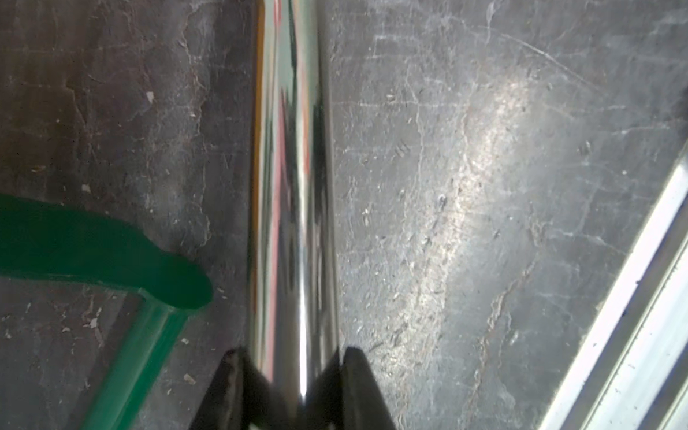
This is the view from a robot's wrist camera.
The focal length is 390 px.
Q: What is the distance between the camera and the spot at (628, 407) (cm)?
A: The depth of the spot at (628, 407) is 20.7 cm.
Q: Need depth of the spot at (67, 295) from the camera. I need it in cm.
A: The z-distance from the camera to the spot at (67, 295) is 18.3 cm.
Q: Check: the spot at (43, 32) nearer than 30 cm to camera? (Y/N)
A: Y
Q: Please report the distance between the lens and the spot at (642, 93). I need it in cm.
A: The distance from the camera to the spot at (642, 93) is 17.1 cm.
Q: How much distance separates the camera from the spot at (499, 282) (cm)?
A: The camera is separated from the spot at (499, 282) by 18.9 cm.
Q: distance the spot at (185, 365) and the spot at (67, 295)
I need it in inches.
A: Straight-line distance, the spot at (185, 365) to the spot at (67, 295): 2.7 in.
